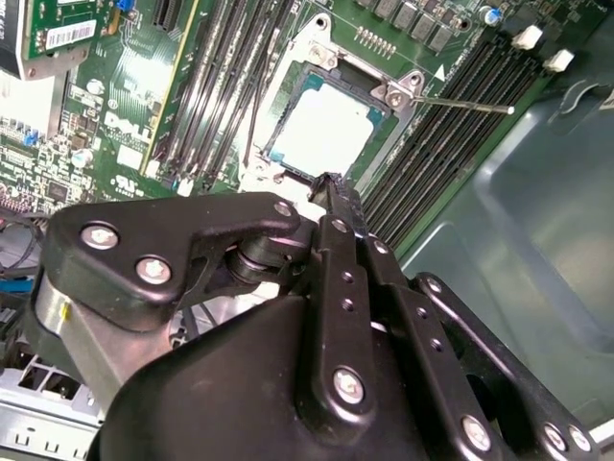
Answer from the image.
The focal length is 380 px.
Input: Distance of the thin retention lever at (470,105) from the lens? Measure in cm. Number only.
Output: 15.6
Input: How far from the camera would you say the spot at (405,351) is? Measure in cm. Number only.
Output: 8.6
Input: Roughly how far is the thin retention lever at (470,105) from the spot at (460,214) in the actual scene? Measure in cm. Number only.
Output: 8.7
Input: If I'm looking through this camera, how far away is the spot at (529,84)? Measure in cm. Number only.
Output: 19.7
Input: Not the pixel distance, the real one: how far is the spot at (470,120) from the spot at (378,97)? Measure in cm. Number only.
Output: 5.4
